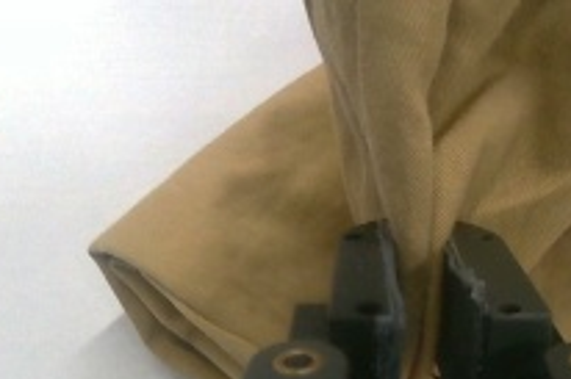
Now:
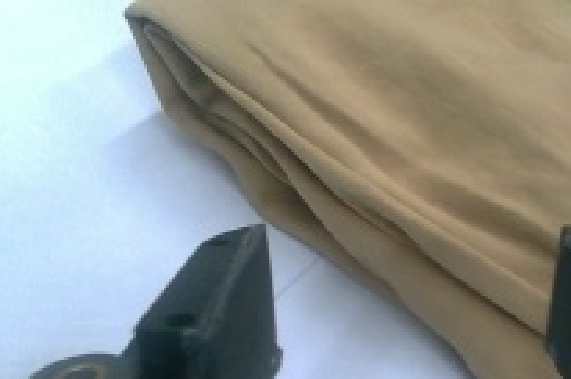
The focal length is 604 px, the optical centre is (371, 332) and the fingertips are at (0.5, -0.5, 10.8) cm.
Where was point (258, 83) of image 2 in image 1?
[233, 318]
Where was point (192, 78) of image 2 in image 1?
[168, 312]
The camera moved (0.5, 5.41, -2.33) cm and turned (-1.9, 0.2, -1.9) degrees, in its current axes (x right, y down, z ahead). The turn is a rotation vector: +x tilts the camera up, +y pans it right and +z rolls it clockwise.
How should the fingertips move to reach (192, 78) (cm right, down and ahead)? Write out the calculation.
Match in image 1: (168, 312)
Lens distortion: small
Corrected for the turn = (168, 312) rotated by (1.9, -0.2, 1.9) degrees = (166, 285)
Shift in y = 285 - 78 = 207 px
Pixels from centre = 285 - 332 = -47 px
Depth = (focal length * move down - pixels from centre * move ahead) / shift = (604 * 5.41 - (-47) * (-2.33)) / 207 = (3267.64 - 109.51) / 207 = 3158.13 / 207 = 15.3 cm
Right of the camera = (x - centre x) * depth / focal length = (192 - 371) * 15.3 / 604 = -4.5 cm
Down from the camera = (y - centre y) * depth / focal length = (78 - 332) * 15.3 / 604 = -6.4 cm
From the fingertips = (right, down, depth) - fingertips = (-4.5, -6.4, 15.3) - (0.5, -0.5, 10.8) = (-5.0, -5.9, 4.5) cm
If I closed now, would that point be between the fingertips? no
